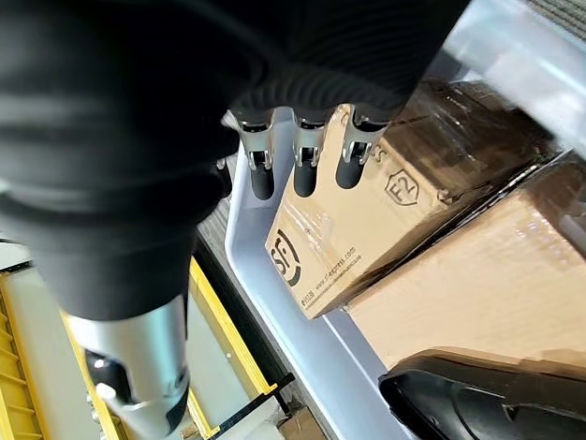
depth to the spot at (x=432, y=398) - 30.0cm
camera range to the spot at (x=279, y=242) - 38.4cm
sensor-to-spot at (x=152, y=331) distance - 6.5cm
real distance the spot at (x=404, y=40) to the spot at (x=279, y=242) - 32.5cm
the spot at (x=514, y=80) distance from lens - 12.5cm
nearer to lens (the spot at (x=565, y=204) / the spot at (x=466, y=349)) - The spot at (x=565, y=204)
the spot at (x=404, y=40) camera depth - 6.9cm
